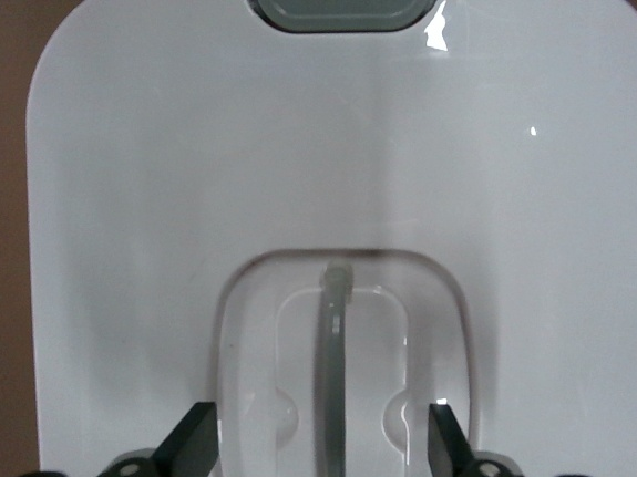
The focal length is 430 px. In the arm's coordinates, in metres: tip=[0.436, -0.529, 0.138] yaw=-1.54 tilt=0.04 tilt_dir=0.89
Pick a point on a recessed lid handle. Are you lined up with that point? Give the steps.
Recessed lid handle: at (332, 365)
Going straight down, the gripper lands at: (322, 432)
Gap right in the picture ≈ 0.005 m
Gap up in the picture ≈ 0.029 m
Picture right, in the arm's axes = (cos(yaw), sin(yaw)) = (cos(-1.54), sin(-1.54)) = (0.031, -1.000)
Picture up, in the arm's axes = (-sin(yaw), cos(yaw)) = (1.000, 0.031)
Move = gap right × picture right + gap up × picture up = 0.005 × (0.031, -1.000) + 0.029 × (1.000, 0.031) = (0.029, -0.004) m
Goal = tip + move = (0.436, -0.529) + (0.029, -0.004) = (0.465, -0.533) m
Length of the move = √(0.029² + (-0.004)²) = 0.029 m
Lined up (within 0.02 m)? 0.029 ≥ 0.02, so no
